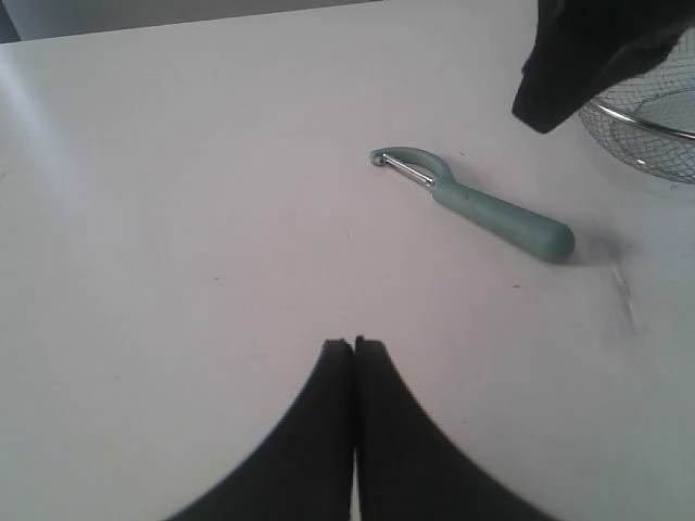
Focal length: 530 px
Q1. Tell me: the white tabletop at (164,217) or the point at (318,39), which is nearer the camera? Tell me briefly.
A1. The white tabletop at (164,217) is the nearer one.

Q2. please estimate depth for the point at (406,130)
A rough figure will do. Tell me briefly.
A2. About 43 cm.

Q3. Guess how far the point at (535,177) is from the lens. A rough figure will do. Tell me briefly.
A3. Roughly 37 cm from the viewpoint.

